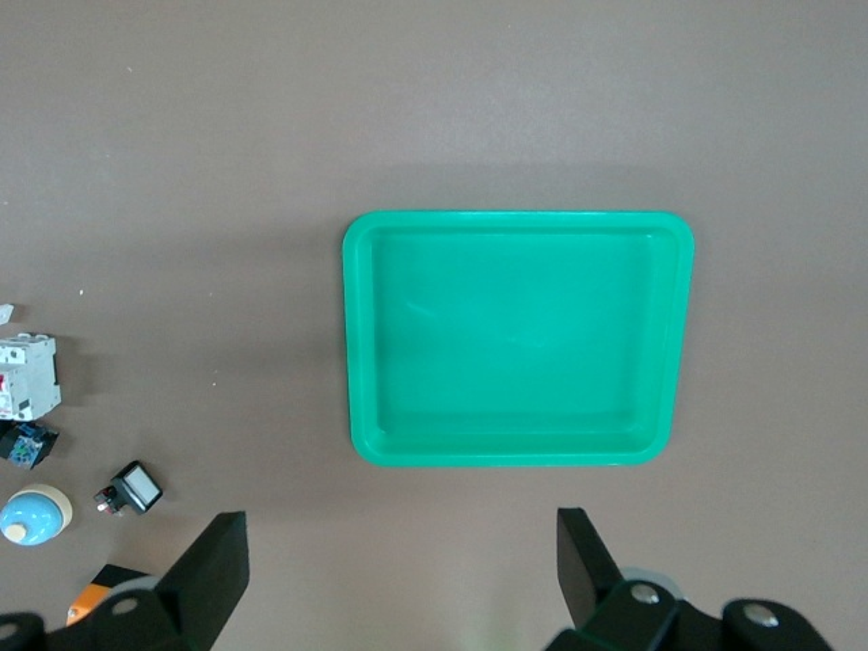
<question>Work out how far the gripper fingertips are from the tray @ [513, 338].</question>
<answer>39.3cm</answer>
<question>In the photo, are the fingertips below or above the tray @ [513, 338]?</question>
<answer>below</answer>
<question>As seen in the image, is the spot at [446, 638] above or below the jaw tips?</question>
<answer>below</answer>
